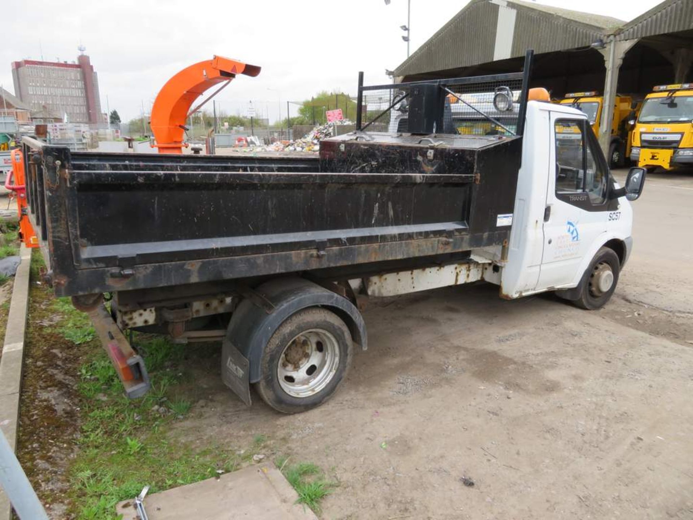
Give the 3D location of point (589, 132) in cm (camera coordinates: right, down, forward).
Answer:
(236, -123, 495)

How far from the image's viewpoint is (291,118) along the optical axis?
46.3 meters

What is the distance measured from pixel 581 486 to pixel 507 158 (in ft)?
8.01

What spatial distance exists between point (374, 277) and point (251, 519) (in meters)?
2.08

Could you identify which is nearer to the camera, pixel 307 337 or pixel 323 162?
pixel 307 337

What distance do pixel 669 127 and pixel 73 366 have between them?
776 inches

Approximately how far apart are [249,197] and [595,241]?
12.5ft

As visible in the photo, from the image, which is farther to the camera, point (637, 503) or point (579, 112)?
point (579, 112)

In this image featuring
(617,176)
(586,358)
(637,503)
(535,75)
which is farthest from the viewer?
(535,75)

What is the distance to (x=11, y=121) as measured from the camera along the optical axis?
17.3m

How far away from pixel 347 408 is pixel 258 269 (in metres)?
1.33

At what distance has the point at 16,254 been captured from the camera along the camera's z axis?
7273 millimetres

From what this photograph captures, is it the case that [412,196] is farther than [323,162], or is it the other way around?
[323,162]

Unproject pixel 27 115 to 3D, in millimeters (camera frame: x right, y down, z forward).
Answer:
(-21045, -9529, 33656)

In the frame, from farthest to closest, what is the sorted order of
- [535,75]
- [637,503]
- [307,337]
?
1. [535,75]
2. [307,337]
3. [637,503]

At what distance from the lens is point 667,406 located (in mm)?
3818

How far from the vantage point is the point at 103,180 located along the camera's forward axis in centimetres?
257

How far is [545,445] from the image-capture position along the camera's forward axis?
334 centimetres

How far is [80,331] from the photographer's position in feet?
15.9

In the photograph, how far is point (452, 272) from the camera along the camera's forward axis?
4605mm

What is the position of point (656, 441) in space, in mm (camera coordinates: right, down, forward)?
(2061, 1209, 3396)

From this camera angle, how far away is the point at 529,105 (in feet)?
14.4

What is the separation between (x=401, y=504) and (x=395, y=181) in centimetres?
204
